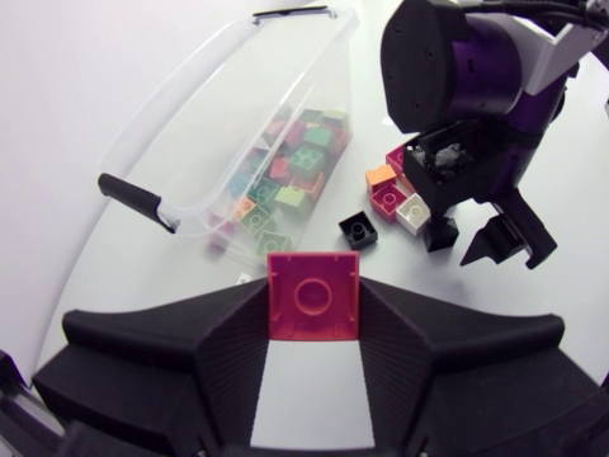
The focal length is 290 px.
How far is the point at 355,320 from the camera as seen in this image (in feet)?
0.31

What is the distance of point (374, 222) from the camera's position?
32.0cm

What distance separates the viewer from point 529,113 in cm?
11.7

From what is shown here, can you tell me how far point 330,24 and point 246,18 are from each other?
0.389 ft

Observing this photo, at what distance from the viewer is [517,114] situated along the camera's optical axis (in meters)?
0.12

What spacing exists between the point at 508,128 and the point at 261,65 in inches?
13.57

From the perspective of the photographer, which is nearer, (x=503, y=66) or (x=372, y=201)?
(x=503, y=66)

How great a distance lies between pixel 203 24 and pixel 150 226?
49.9 cm

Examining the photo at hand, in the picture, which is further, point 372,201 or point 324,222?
point 324,222

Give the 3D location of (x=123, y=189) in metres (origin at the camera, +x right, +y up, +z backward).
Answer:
(-0.137, 0.027, -0.186)

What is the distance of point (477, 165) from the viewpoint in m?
0.15

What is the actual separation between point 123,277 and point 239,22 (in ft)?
1.36

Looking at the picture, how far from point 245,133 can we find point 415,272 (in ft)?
0.97

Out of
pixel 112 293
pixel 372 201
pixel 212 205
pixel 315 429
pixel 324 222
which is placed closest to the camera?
pixel 212 205

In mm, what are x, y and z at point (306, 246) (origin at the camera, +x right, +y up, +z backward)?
(2, -21, -331)

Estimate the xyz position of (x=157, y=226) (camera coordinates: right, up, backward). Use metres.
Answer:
(-0.231, 0.000, -0.413)

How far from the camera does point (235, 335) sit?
0.209 feet

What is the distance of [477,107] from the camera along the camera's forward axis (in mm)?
116

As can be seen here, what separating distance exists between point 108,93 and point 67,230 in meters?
0.28

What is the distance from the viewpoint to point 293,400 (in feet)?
0.84

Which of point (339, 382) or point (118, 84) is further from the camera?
point (118, 84)

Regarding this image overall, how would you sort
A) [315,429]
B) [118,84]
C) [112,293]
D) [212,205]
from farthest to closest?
[118,84], [112,293], [315,429], [212,205]

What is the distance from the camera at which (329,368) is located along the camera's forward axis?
26.3 cm
